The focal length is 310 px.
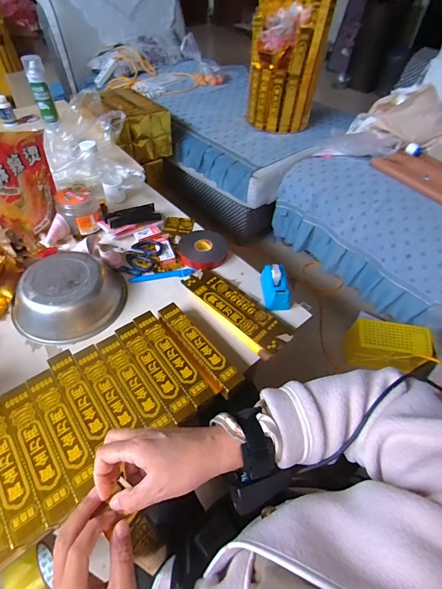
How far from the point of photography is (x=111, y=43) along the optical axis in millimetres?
2024

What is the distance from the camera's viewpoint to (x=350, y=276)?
1.312m

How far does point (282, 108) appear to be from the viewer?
4.465 ft

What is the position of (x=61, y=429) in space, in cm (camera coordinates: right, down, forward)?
(-26.1, 22.1, 51.2)

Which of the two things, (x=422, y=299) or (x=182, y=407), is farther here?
(x=422, y=299)

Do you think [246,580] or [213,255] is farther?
[213,255]

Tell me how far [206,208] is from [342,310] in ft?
2.642

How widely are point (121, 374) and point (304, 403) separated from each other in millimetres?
356

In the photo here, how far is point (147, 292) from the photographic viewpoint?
76.2cm

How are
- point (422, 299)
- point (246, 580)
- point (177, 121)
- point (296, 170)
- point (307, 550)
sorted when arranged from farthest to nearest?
point (177, 121)
point (296, 170)
point (422, 299)
point (246, 580)
point (307, 550)

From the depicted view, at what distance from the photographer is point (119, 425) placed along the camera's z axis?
0.521 metres

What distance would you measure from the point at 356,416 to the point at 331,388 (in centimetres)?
3.8

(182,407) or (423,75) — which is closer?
(182,407)

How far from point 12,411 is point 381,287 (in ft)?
4.034

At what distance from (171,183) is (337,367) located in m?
1.153

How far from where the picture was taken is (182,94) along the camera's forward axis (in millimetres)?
1703

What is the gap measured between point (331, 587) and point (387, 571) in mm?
41

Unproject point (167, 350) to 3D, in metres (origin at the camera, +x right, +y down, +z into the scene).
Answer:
(-0.104, 0.110, 0.612)

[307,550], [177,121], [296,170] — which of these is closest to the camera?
[307,550]

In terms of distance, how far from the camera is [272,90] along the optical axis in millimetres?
1301

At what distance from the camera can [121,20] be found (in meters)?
1.981

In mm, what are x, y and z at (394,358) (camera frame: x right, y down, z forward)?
(625, 231, 1125)

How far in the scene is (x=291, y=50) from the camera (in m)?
1.268
